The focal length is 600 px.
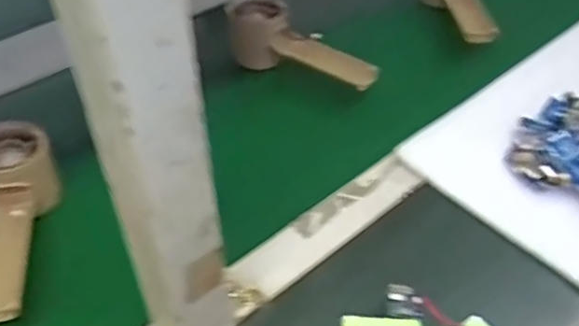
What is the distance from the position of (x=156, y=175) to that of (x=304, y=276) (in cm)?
17.7

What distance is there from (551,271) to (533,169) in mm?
88

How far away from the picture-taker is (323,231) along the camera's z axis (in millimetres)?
453

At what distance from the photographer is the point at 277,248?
17.33 inches

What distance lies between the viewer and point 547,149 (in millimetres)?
488

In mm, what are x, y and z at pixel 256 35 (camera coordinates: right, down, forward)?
(-32, -124, 620)

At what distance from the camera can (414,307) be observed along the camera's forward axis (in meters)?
0.391

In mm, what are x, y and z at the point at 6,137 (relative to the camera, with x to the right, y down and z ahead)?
(-212, -17, 463)

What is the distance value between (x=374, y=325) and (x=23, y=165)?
0.907ft

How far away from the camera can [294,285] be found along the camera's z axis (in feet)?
1.353

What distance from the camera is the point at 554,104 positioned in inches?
21.12

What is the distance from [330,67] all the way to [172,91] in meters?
0.361

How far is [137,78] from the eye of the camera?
24.7 centimetres

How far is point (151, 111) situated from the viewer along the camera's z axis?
26.0cm

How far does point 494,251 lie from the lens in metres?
0.447

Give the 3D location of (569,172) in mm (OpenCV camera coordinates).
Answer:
(222, 9, 472)
